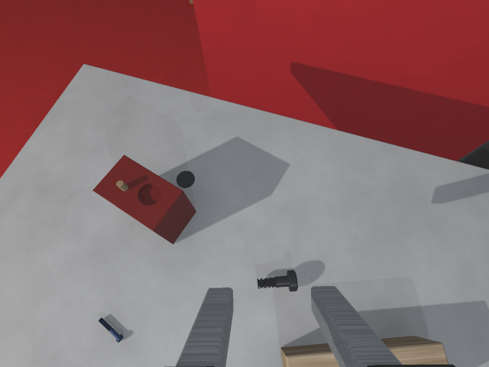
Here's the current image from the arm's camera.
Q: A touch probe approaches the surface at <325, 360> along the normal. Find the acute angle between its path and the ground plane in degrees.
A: 90°
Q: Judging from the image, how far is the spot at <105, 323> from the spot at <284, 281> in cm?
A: 17 centimetres
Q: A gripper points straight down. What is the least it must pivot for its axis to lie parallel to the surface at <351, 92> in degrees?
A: 0°
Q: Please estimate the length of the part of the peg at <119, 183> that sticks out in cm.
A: 1 centimetre
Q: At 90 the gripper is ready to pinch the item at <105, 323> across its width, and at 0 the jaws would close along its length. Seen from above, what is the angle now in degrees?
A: 37°
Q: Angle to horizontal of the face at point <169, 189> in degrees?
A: 0°
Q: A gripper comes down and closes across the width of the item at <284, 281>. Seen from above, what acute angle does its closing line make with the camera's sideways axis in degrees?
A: 88°
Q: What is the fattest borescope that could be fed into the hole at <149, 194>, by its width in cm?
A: 2 centimetres
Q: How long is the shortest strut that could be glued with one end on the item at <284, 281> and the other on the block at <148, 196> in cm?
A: 9 centimetres
